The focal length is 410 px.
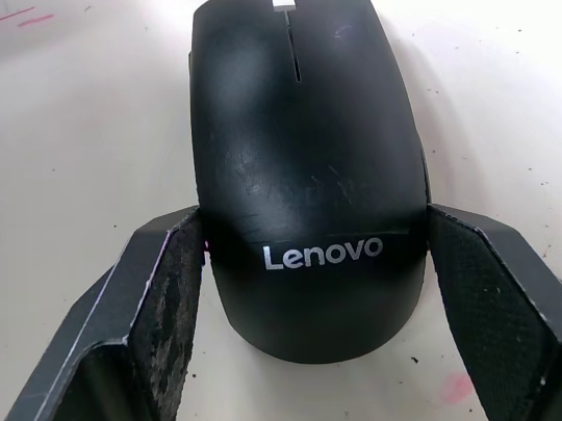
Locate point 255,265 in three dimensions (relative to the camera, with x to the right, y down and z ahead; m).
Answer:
(-0.006, 0.013, 0.096)

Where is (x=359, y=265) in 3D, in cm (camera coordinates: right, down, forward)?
(1.8, 1.2, 9.3)

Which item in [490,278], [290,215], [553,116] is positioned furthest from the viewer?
[553,116]

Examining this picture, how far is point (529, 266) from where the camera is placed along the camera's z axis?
0.219ft

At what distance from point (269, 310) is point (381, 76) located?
0.227ft

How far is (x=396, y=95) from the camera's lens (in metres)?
0.111

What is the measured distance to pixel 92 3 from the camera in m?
0.176

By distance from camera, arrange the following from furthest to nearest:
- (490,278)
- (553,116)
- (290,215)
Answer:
1. (553,116)
2. (290,215)
3. (490,278)

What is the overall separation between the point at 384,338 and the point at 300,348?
21 millimetres

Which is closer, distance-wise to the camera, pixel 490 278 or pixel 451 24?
pixel 490 278

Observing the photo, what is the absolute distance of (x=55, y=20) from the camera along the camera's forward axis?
0.173 meters

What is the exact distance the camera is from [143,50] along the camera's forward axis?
158 mm

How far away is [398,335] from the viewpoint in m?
0.101

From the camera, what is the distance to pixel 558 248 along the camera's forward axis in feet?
0.347

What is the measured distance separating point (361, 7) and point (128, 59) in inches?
3.61

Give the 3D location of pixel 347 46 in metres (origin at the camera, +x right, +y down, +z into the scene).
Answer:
(0.018, -0.046, 0.111)

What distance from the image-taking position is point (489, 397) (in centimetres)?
7.6

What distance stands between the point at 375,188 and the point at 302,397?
0.052 m

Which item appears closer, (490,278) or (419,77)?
(490,278)

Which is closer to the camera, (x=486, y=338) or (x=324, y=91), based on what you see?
(x=486, y=338)

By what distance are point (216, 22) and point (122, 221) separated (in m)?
0.068

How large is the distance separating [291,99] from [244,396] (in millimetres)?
74

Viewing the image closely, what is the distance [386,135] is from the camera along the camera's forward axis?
4.00 inches
